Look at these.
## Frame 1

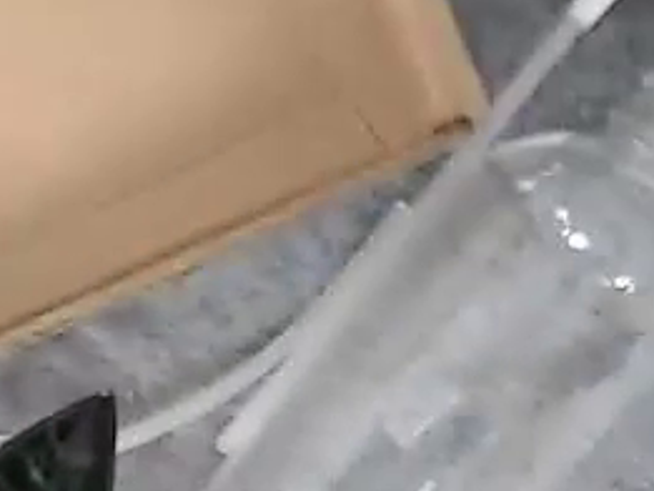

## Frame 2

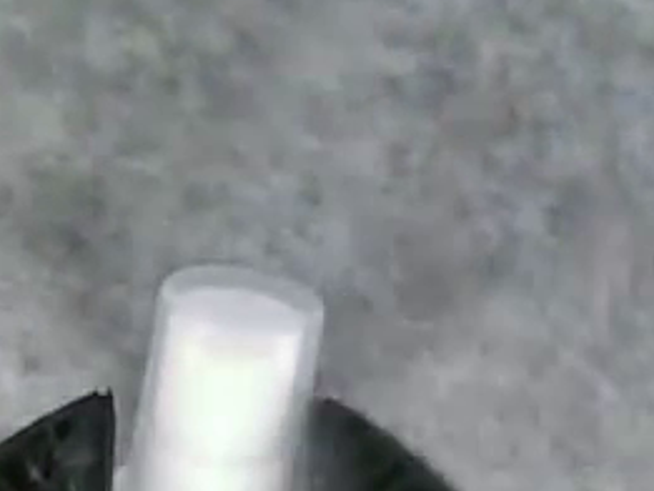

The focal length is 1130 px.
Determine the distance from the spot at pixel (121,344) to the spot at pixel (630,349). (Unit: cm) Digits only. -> 5.8
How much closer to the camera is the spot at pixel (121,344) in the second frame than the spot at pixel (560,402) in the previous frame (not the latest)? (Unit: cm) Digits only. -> 4.8
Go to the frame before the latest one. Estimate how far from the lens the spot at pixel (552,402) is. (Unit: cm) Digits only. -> 18.1
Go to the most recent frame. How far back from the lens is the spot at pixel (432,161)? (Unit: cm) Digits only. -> 12.2
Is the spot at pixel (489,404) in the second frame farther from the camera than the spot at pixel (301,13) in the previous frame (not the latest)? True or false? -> false
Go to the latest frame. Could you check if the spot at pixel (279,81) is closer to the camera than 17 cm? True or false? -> true
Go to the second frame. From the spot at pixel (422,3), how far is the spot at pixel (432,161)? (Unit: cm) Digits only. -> 1.7
